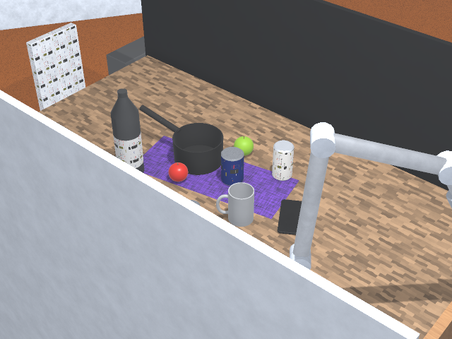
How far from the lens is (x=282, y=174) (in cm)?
218.6

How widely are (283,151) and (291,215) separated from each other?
0.211 metres

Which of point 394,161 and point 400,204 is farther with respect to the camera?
point 400,204

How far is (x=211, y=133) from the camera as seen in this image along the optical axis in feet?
7.580

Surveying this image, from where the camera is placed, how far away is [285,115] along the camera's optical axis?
2.493 meters

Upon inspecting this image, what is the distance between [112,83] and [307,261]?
1.303 metres

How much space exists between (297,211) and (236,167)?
0.238 m

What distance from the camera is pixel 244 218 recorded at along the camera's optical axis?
2.019 m

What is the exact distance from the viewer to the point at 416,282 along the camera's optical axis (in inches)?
73.33

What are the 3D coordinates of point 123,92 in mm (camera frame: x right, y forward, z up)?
(-311, 2053, 236)

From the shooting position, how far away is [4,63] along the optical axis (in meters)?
4.591

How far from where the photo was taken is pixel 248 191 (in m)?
2.036

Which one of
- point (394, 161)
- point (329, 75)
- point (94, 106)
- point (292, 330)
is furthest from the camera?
point (94, 106)

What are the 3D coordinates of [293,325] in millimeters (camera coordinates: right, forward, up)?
(119, 1188, -275)

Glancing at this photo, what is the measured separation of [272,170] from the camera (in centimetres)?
222.0

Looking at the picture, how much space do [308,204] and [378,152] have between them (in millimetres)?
212

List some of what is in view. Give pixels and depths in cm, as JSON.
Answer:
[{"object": "mug", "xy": [239, 204], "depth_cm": 198.3}, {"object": "can", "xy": [282, 160], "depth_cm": 215.2}]

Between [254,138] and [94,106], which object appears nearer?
[254,138]
